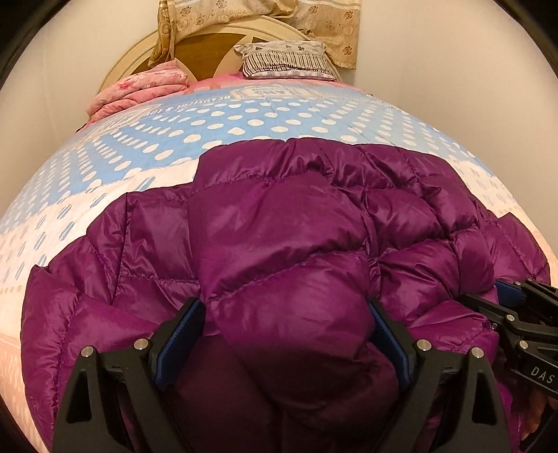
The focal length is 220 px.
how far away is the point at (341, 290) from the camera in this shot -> 7.1 cm
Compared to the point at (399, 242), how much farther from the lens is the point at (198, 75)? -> 91.7 cm
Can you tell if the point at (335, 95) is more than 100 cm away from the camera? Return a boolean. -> False
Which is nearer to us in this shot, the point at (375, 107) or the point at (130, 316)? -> The point at (130, 316)
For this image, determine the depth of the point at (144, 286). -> 10.1 cm
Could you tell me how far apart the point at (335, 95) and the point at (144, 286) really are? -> 78.5 cm
